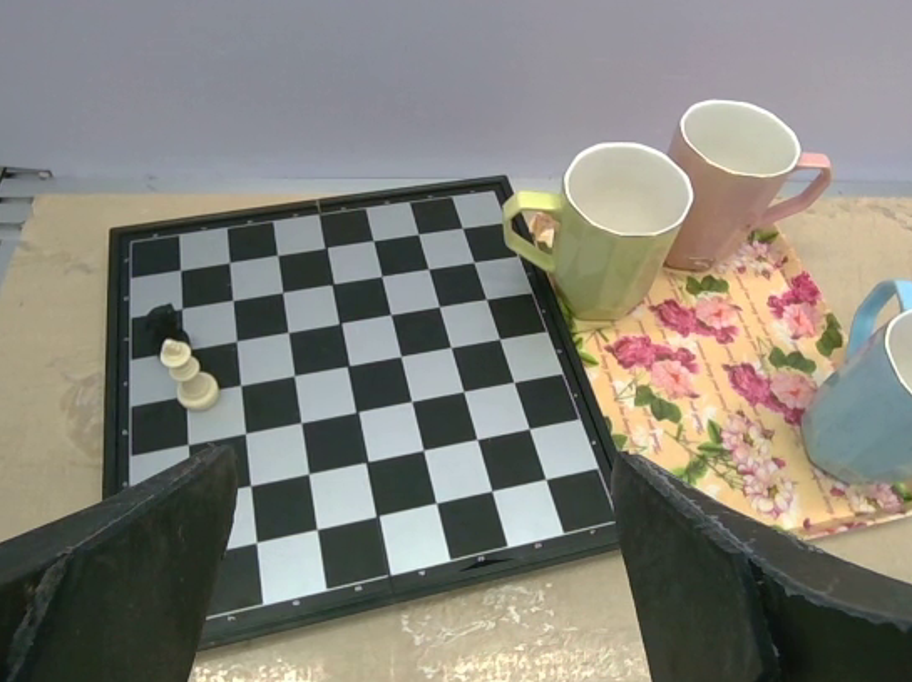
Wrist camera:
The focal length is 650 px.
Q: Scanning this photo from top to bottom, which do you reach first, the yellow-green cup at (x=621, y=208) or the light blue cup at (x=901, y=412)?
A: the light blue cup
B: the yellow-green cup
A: B: the yellow-green cup
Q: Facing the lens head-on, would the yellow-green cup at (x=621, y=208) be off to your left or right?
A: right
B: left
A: B: left
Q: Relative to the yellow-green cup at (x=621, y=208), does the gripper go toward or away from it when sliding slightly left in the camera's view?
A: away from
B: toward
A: A: away from
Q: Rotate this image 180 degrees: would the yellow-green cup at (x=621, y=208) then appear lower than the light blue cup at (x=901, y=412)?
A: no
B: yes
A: B: yes
